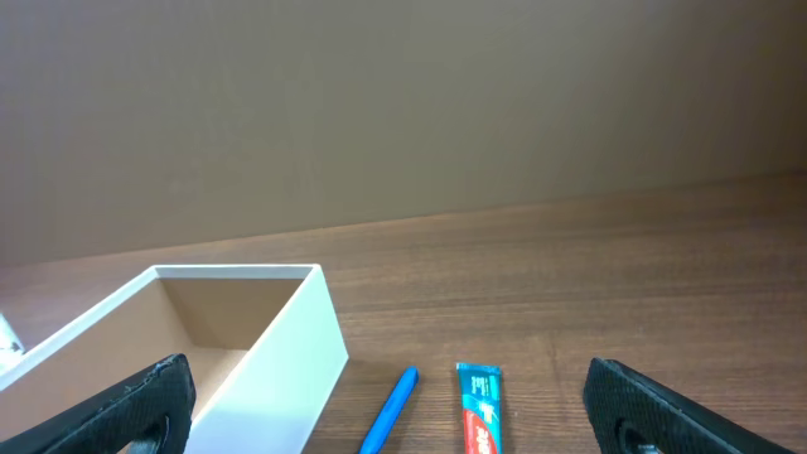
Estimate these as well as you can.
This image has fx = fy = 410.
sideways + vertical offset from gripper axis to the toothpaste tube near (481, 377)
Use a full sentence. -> The lateral and vertical move bringing the gripper in line with the toothpaste tube near (481, 377) is 2.4 inches to the right and 6.6 inches down.
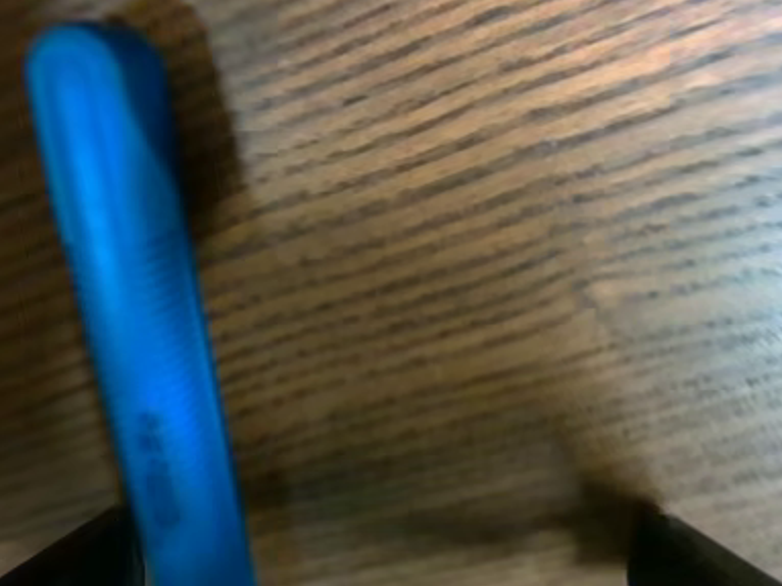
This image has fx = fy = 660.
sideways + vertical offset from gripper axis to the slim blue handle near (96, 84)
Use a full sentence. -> The lateral and vertical move bringing the gripper in line with the slim blue handle near (96, 84) is 1.1 inches to the left and 2.5 inches up.
